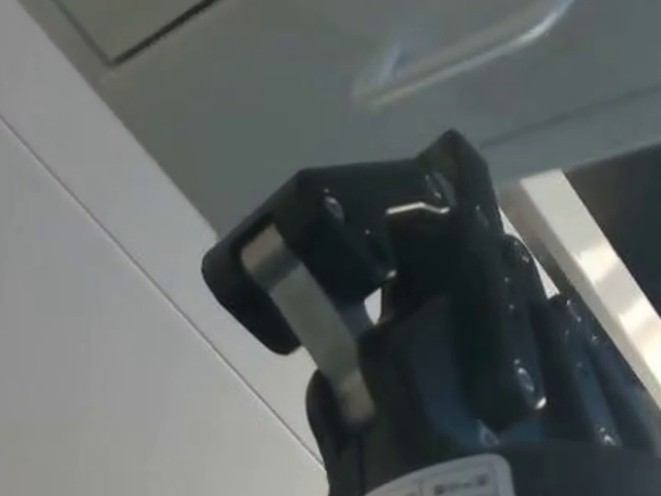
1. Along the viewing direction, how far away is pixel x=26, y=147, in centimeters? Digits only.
109
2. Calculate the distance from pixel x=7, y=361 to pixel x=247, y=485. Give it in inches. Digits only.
14
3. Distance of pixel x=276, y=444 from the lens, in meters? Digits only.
1.27
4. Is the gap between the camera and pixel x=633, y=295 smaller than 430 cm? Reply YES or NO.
YES
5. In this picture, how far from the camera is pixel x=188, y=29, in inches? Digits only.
13
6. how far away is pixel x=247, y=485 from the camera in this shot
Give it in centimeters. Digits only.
127
